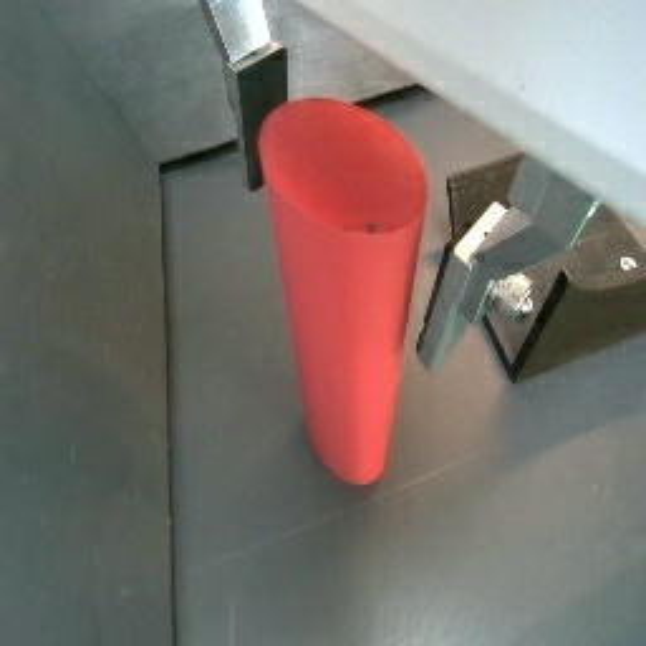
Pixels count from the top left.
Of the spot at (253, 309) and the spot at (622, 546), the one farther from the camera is the spot at (253, 309).
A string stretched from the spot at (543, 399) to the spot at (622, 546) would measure 6.5 centimetres.
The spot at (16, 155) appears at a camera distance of 23.9 centimetres.
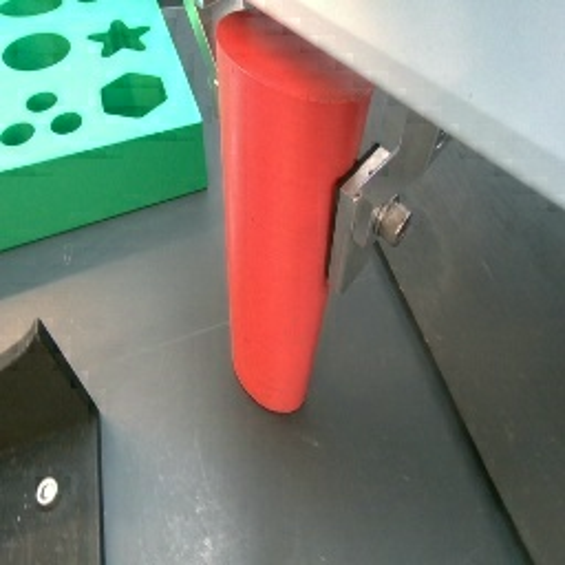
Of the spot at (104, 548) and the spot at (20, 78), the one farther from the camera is the spot at (20, 78).
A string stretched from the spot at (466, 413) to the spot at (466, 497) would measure 3.5 centimetres.
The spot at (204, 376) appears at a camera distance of 21.7 centimetres.
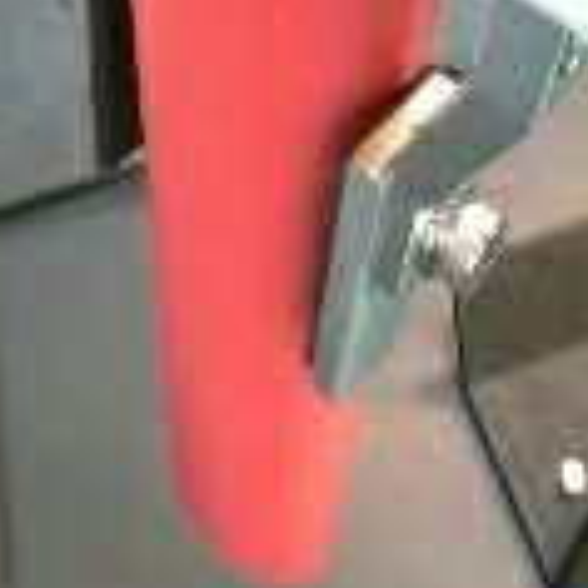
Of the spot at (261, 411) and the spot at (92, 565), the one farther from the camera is the spot at (92, 565).
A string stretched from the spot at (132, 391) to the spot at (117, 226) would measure 7.9 centimetres.
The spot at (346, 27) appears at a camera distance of 11.7 centimetres.
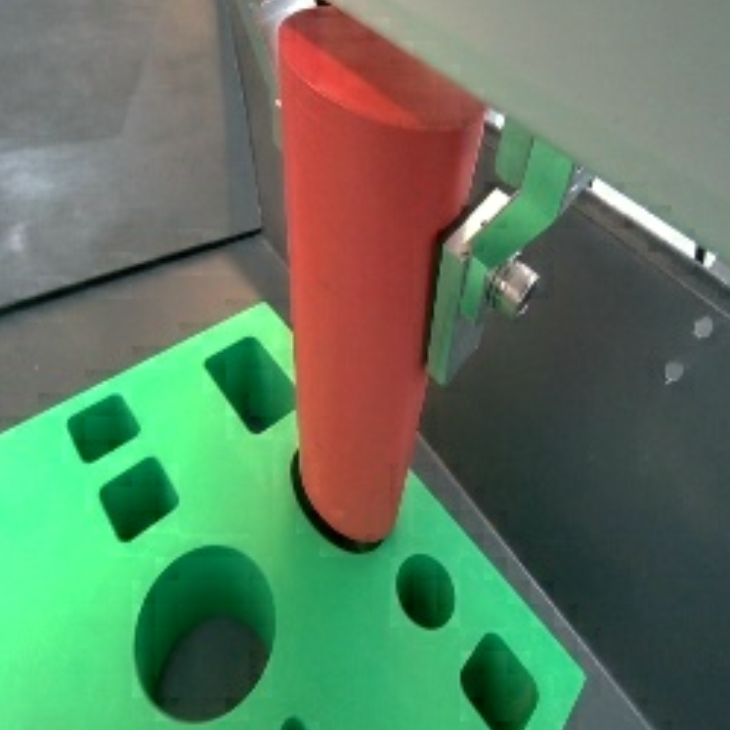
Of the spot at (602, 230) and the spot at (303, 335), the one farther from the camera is the spot at (602, 230).
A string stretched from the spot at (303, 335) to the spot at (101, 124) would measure 32.2 centimetres.
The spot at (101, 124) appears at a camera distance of 35.9 centimetres.
